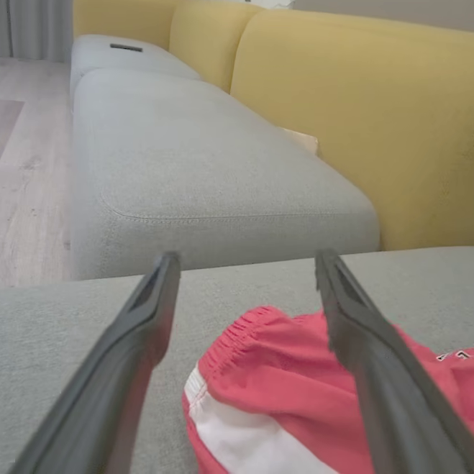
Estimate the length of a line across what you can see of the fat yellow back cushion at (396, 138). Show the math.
Physical size ≈ 47.5 cm
Edges: (381, 240), (414, 24)
Size in pixels = sqrt((414 - 381)^2 + (240 - 24)^2) = 219 px
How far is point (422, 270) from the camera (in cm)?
44.9
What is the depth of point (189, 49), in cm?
194.9
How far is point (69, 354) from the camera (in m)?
0.246
